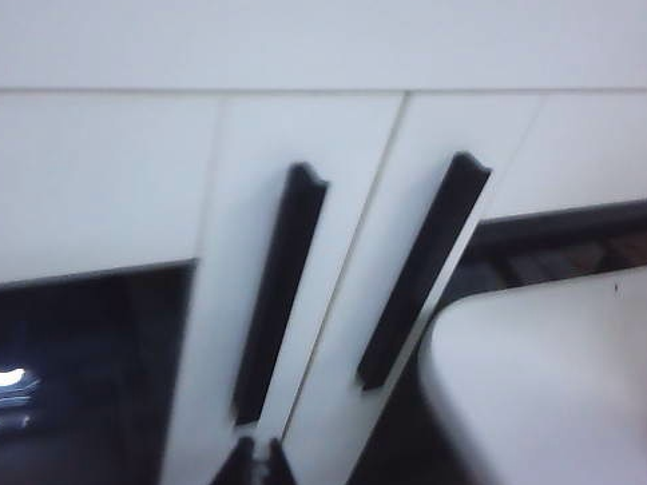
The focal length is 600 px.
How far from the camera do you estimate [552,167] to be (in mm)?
307

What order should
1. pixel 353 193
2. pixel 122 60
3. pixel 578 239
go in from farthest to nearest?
pixel 578 239 → pixel 353 193 → pixel 122 60

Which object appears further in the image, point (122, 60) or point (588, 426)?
point (588, 426)

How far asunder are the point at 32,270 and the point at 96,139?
0.193 ft

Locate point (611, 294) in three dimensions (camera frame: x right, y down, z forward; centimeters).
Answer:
(16.6, 3.0, 35.5)

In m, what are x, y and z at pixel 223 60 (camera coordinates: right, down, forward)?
(-0.032, -0.058, 0.191)

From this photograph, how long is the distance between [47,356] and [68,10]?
148 millimetres

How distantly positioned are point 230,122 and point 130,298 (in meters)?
0.087

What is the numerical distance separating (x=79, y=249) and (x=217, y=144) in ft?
0.206

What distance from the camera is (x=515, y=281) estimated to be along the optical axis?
1.171 feet

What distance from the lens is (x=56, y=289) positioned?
8.96 inches

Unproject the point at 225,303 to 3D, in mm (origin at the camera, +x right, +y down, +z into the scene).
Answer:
(-44, 27, 272)

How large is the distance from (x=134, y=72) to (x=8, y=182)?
2.10 inches

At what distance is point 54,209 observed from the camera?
0.665 ft

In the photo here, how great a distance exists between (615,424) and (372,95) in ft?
0.610

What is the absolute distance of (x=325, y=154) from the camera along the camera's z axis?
0.237m

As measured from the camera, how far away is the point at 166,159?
0.208 meters

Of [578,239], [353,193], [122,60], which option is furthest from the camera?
[578,239]

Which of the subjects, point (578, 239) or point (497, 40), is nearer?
point (497, 40)

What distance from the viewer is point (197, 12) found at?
0.177 metres

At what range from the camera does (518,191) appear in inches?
12.09

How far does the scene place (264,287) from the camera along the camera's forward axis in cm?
25.3

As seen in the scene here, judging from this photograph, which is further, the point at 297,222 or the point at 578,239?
the point at 578,239
